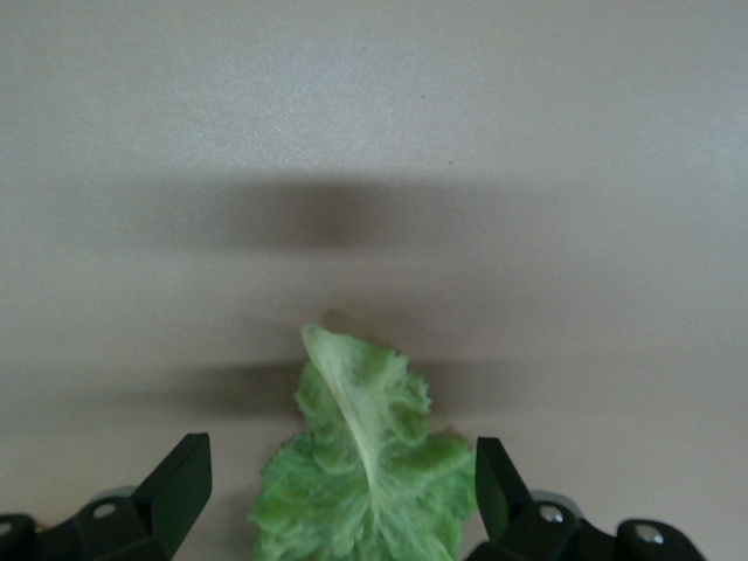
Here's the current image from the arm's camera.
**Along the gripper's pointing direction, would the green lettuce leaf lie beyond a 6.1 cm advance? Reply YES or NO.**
NO

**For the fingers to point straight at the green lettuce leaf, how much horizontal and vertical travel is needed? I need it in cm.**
0.7 to the right / 4.3 down

